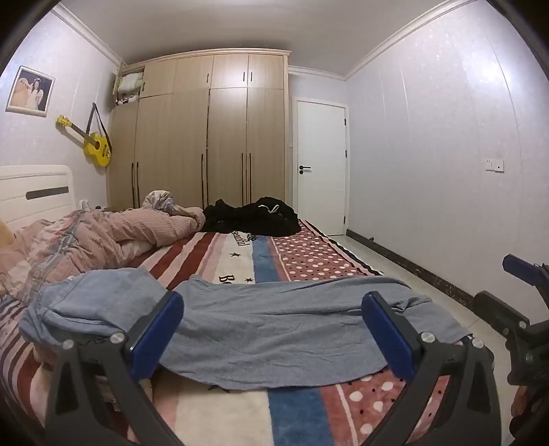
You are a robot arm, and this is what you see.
The z-distance from the camera to pixel (217,271) is 71.0 centimetres.
Of pixel (165,393) and pixel (249,310), the one farther from the camera is pixel (249,310).
Pixel (249,310) and pixel (226,138) sit about 198.3 centimetres from each other.
Along the camera's viewing axis, pixel (254,341) is 36.5 centimetres out.
The distance between the lens and pixel (135,120) is 176.7 centimetres.
